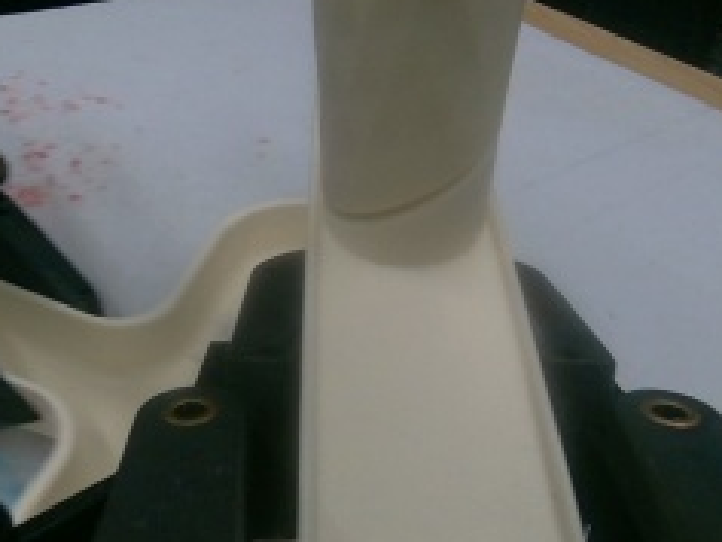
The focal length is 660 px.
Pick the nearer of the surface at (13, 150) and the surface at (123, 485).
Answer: the surface at (123, 485)
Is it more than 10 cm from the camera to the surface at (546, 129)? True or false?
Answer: true
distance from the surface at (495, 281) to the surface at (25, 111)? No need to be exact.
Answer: 27 cm
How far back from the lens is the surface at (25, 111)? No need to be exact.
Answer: 29 cm
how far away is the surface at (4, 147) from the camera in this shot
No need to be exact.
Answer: 26 cm
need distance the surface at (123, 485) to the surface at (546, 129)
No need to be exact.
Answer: 30 cm
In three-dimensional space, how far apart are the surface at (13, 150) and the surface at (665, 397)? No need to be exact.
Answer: 26 cm
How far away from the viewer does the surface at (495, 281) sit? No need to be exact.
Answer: 9 cm
